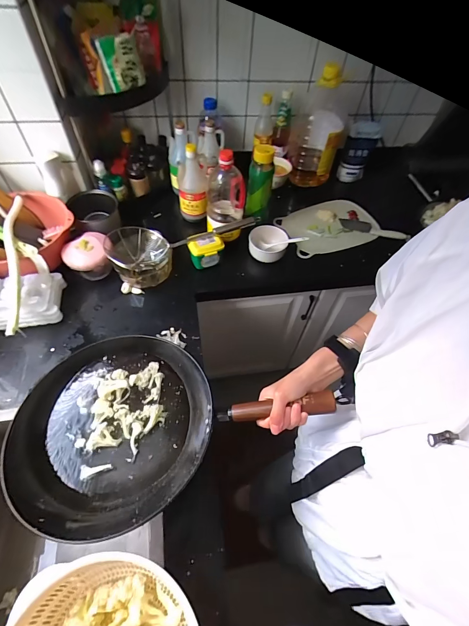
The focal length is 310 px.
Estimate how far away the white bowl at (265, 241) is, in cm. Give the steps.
Edge pixels: (248, 245), (287, 245)
Physical span ≈ 11.7 cm
Apparent span = 287 - 248 = 39 px
Distance = focal length * physical span / apparent span = 310 * 11.7 / 39 = 93.0 cm
